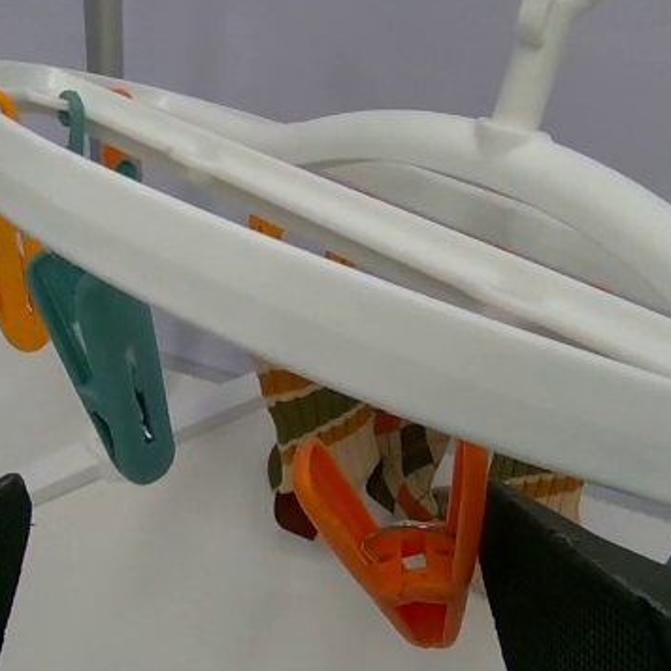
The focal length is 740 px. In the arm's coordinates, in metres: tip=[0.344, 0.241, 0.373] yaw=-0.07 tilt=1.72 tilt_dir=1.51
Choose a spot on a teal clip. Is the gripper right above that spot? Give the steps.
Teal clip: pixel (85, 321)
Spot straight below the gripper: (249, 499)
Offset right in the picture ~ -0.041 m
Offset up in the picture ~ 0.048 m
Picture right, in the arm's axes = (cos(yaw), sin(yaw)) = (cos(-0.07), sin(-0.07)) = (0.998, -0.070)
Picture up, in the arm's axes = (-sin(yaw), cos(yaw)) = (0.070, 0.998)
Move = offset right * picture right + offset up * picture up = -0.041 * (0.998, -0.070) + 0.048 * (0.070, 0.998) = (-0.038, 0.051) m
New position = tip + move = (0.344, 0.241) + (-0.038, 0.051) = (0.306, 0.292) m
Distance to move = sqrt((-0.038)**2 + 0.051**2) = 0.064 m
Lined up (within 0.02 m)? 0.064 >= 0.02, so no
